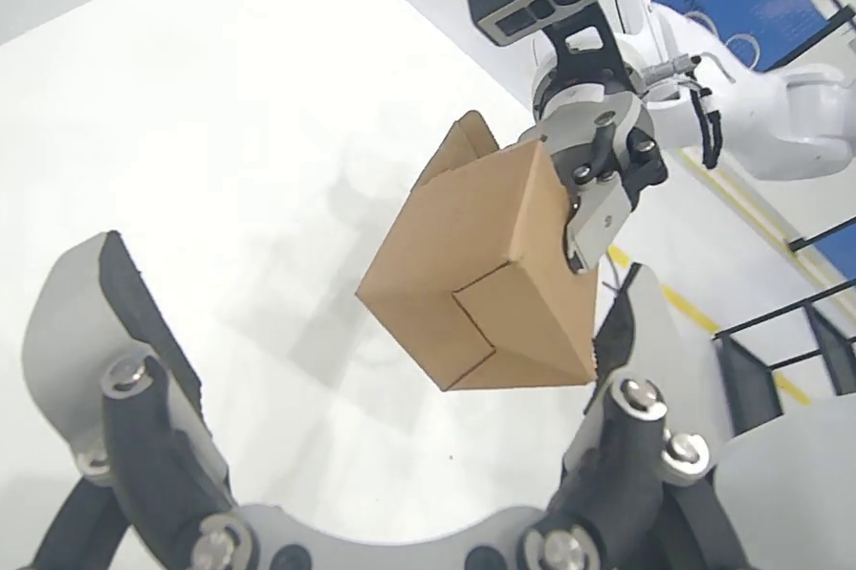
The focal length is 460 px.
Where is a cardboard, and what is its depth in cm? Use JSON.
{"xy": [471, 281], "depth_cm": 17.6}
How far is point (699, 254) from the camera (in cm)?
236.4
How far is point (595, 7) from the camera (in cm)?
25.7
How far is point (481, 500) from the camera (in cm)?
32.5
